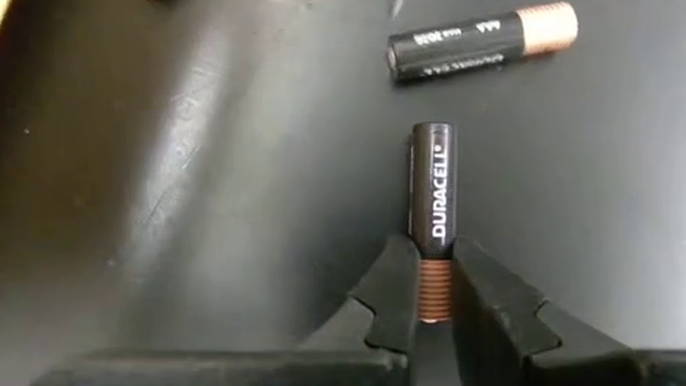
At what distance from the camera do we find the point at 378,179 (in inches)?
4.64

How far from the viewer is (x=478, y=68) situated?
0.12 m

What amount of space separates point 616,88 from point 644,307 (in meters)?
0.06

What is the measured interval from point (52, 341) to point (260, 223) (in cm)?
5.4

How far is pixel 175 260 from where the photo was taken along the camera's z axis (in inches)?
4.61

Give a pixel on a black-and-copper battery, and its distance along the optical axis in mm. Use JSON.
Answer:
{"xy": [434, 190], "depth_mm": 102}

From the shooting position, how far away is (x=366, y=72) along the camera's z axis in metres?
0.12

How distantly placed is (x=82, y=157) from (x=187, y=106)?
0.086 ft

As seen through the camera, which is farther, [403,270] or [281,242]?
[281,242]

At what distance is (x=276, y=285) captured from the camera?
0.12 metres

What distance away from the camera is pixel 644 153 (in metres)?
0.12

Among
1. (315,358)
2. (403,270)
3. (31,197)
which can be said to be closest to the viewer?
(315,358)

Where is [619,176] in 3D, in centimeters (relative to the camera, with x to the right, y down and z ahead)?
(7.3, -0.4, 11.9)

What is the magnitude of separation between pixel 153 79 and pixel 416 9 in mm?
67

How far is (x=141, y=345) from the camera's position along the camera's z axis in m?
0.12

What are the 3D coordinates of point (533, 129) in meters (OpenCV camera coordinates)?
(0.050, -0.016, 0.119)

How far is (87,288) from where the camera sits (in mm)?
116

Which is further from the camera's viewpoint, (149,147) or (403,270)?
(149,147)
